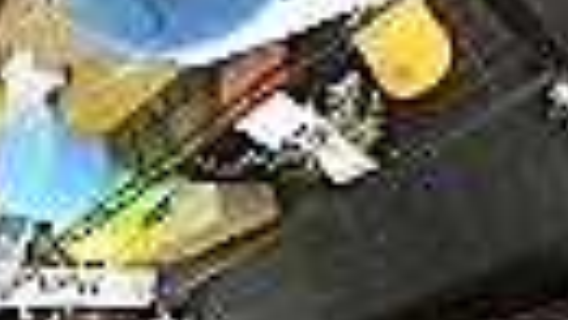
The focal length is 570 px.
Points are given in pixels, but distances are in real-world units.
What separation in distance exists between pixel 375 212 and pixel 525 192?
0.257 m

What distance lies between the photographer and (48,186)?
0.528 m

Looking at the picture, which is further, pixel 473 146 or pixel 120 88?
pixel 473 146

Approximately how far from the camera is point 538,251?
85.6 cm

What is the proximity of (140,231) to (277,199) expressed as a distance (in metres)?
0.214

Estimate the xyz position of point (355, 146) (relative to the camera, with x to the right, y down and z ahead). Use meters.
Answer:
(0.090, -0.016, 0.712)

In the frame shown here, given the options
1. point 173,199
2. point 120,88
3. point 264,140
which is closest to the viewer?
point 120,88

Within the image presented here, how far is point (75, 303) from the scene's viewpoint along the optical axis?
923 mm

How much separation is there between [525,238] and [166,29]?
751 mm

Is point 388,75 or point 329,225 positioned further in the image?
point 329,225

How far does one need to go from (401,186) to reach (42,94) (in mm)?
640

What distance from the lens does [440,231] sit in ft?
3.100

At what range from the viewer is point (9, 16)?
43.8 cm

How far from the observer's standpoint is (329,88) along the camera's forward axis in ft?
1.989

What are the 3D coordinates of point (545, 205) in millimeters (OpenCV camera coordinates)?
(397, 70, 857)

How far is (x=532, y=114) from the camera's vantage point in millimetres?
880

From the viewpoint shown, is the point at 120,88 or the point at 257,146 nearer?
the point at 120,88

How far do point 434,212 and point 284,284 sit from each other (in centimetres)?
33.9

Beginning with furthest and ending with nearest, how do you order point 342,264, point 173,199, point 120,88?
point 342,264, point 173,199, point 120,88

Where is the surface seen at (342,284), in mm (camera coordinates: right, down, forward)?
(109, 230, 1042)

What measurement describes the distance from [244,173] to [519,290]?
1.552 feet

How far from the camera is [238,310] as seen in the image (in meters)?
1.179

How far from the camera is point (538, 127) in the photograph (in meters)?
0.873
